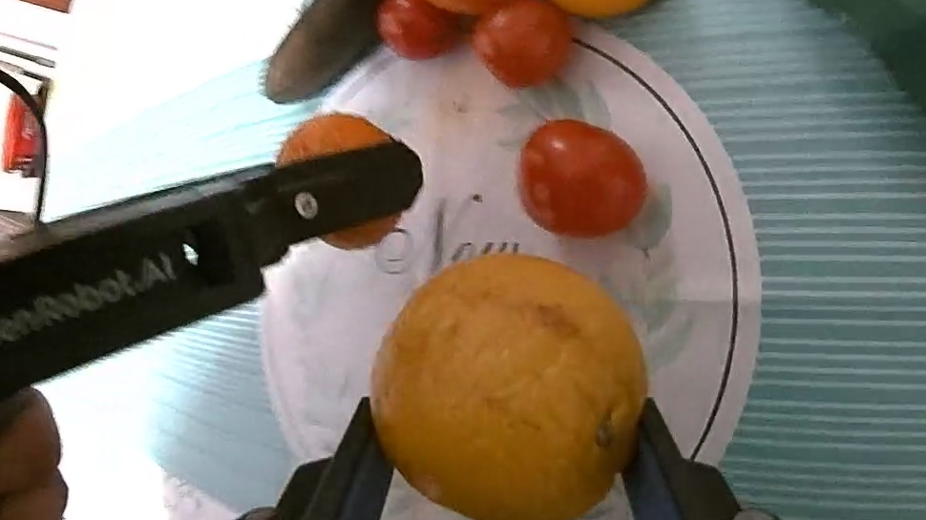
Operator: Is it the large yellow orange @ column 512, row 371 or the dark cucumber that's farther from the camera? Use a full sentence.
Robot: In terms of distance to the camera, between the large yellow orange @ column 512, row 371 and the dark cucumber the larger belongs to the dark cucumber.
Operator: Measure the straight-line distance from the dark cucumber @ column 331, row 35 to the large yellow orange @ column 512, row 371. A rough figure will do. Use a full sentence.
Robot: The large yellow orange @ column 512, row 371 lies at a distance from the dark cucumber @ column 331, row 35 of about 17 centimeters.
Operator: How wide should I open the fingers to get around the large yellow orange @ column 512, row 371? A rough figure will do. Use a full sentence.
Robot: The large yellow orange @ column 512, row 371 measures 5 centimeters across.
